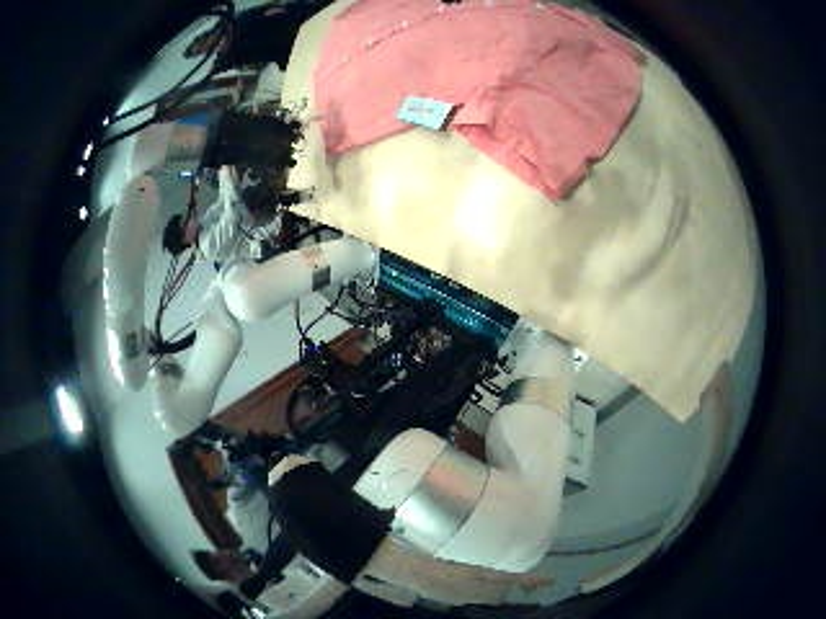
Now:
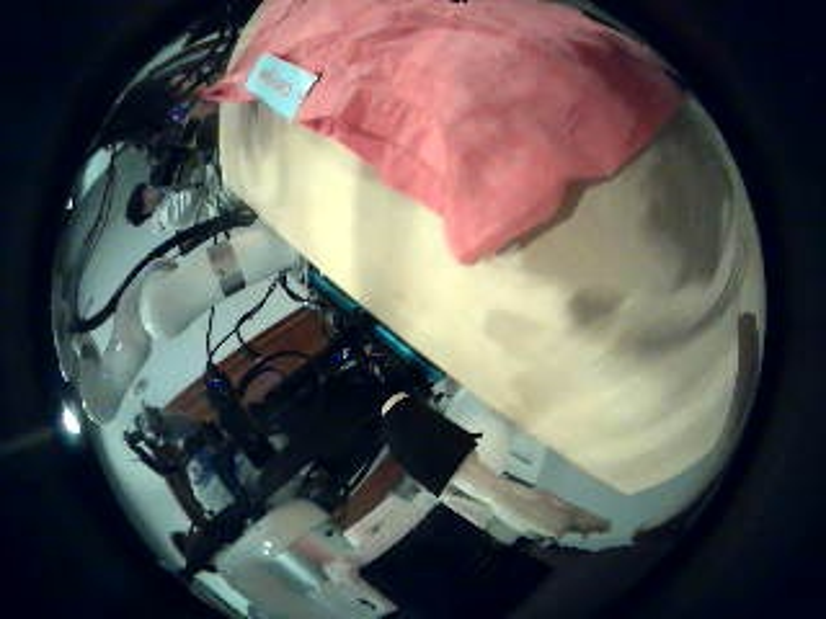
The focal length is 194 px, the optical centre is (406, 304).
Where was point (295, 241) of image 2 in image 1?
[383, 241]
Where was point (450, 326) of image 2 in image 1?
[517, 270]
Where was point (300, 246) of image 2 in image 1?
[389, 244]
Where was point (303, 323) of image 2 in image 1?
[341, 351]
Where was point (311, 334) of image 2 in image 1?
[349, 360]
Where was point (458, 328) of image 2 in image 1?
[522, 270]
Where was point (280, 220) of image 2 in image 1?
[367, 228]
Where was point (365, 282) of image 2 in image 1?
[452, 257]
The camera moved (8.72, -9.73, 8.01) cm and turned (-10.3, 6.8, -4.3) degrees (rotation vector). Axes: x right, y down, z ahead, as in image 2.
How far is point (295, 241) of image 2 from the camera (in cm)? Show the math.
Same point in image 1: (383, 241)
Lens distortion: too large to triangulate
Depth ≈ 25.3 cm
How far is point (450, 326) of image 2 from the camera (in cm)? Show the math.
Same point in image 1: (517, 270)
Lens distortion: too large to triangulate
Depth ≈ 16.4 cm
